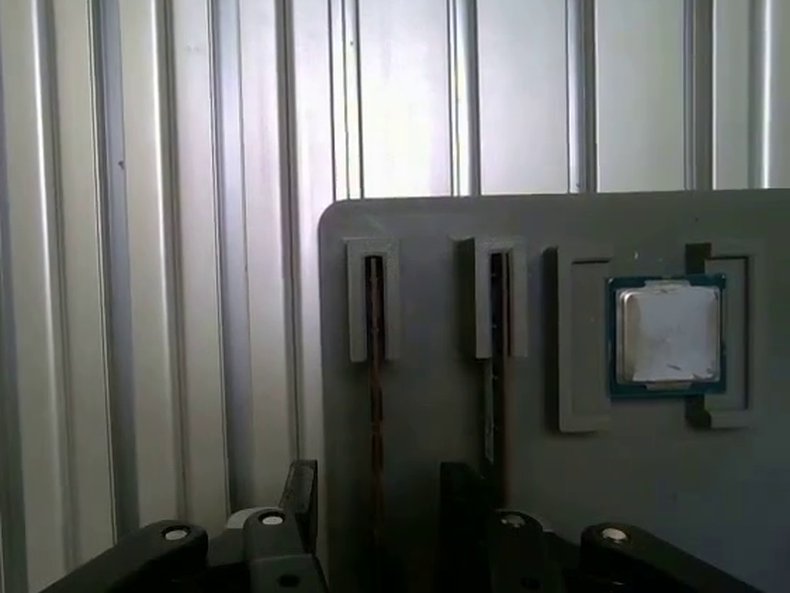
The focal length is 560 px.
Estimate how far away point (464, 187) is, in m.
0.182
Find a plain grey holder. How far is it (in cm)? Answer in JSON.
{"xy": [360, 250], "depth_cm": 16.7}
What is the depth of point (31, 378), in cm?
18.7
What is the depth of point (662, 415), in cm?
18.0
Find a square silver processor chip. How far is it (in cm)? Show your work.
Pixel: (667, 318)
Endpoints: (669, 280), (669, 385)
Span in the image = 385 - 280 = 105 px
Actual span ~ 3.2 cm
Depth = focal length * actual span / span in the image = 560 * 3.2 / 105 = 17.1 cm
